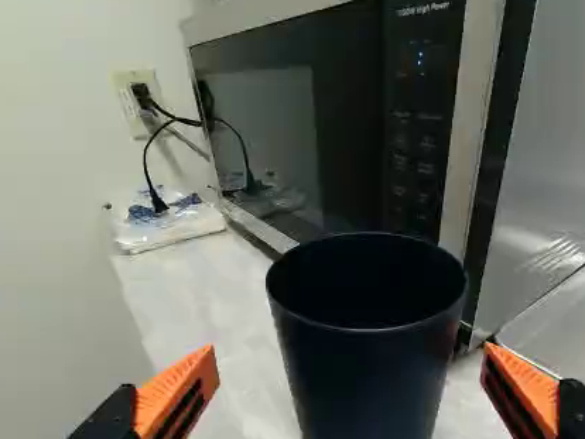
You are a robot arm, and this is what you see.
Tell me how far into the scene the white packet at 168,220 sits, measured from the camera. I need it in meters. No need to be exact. 0.66
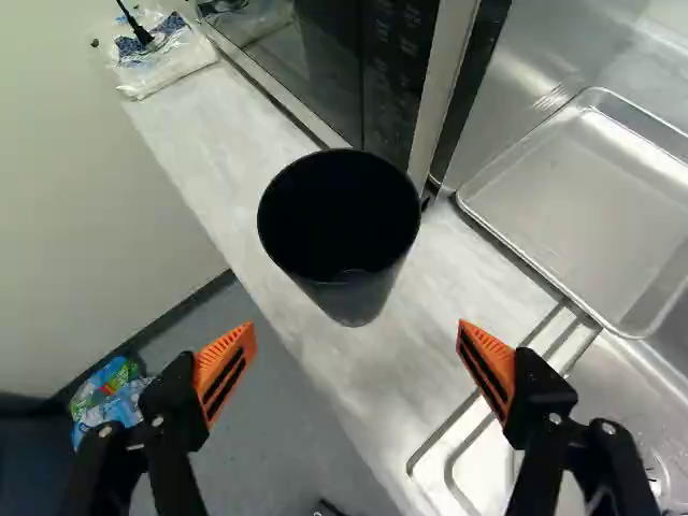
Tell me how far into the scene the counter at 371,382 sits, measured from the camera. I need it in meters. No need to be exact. 0.26
